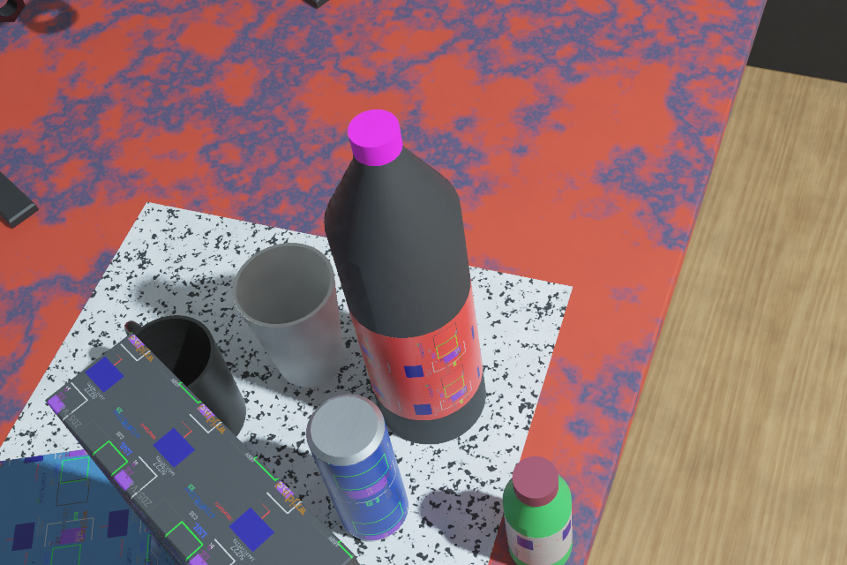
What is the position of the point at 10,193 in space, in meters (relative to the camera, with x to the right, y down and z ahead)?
(-0.400, -0.086, 1.050)

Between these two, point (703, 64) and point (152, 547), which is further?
point (703, 64)

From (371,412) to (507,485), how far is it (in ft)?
0.35

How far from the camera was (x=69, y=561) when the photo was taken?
76.8 centimetres

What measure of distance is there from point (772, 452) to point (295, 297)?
935 millimetres

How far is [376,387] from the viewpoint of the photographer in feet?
2.68

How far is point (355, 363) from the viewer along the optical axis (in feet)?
2.97

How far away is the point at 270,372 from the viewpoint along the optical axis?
90.9 cm

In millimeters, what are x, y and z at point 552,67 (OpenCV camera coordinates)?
(129, -214, 1082)

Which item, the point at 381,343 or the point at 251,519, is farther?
the point at 381,343

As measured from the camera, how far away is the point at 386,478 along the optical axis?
2.447ft

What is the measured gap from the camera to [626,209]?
967 millimetres

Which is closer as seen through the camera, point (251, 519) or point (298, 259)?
point (251, 519)

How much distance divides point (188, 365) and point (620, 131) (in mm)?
452

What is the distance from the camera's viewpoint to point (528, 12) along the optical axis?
1133mm

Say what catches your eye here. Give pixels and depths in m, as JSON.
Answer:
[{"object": "cup", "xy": [288, 297], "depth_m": 0.889}, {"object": "can", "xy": [358, 466], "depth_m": 0.710}]

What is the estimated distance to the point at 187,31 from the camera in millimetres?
1179

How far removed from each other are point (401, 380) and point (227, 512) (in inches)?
11.28
